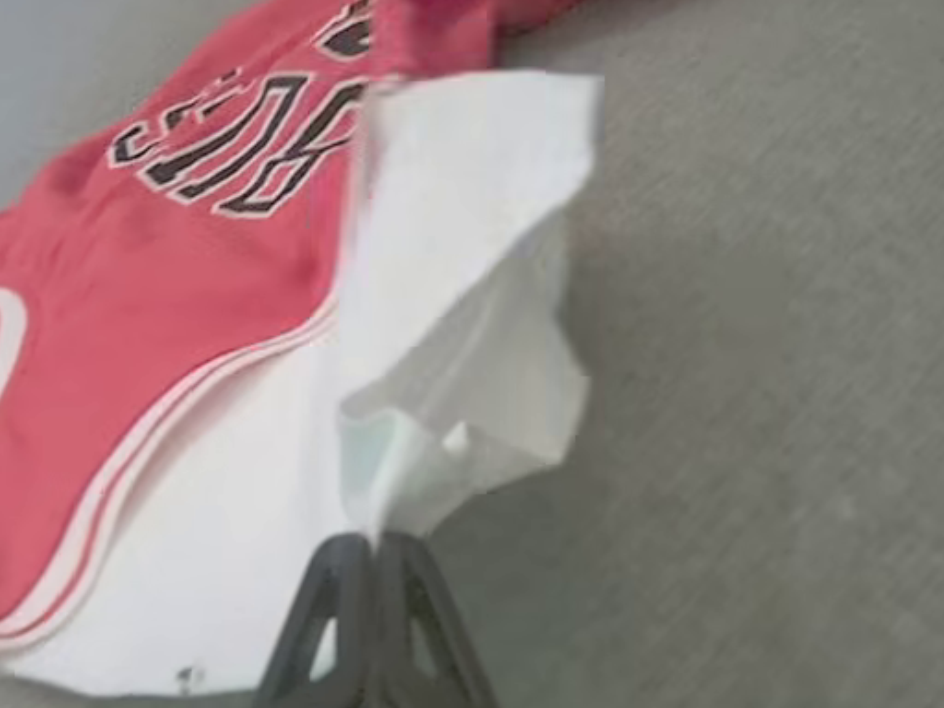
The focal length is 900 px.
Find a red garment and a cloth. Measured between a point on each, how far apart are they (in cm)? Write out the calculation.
Red garment: pixel (111, 295), depth: about 24.4 cm
Cloth: pixel (413, 410), depth: about 13.3 cm
Offset in the image plane: about 8.7 cm
Depth offset = 24.4 - 13.3 = 11.1 cm
Total distance = sqrt(offset in the image plane^2 + depth offset^2) = sqrt(8.7^2 + 11.1^2) = 14.1 cm
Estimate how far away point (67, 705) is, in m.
0.171
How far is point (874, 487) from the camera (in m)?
0.133
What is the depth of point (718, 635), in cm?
12.9
